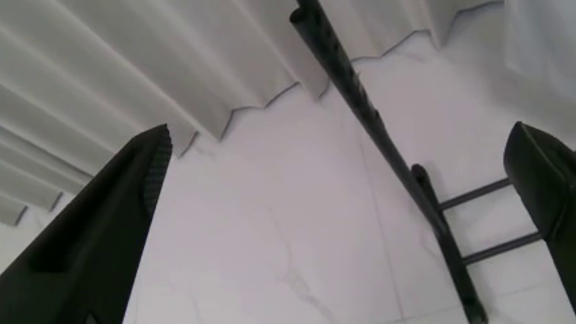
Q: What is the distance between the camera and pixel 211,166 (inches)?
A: about 60.2in
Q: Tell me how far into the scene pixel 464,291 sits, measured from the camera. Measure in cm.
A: about 93.6cm
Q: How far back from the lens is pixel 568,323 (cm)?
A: about 85.0cm
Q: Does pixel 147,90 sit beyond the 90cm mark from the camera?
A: yes
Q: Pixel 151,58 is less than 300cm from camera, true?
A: yes
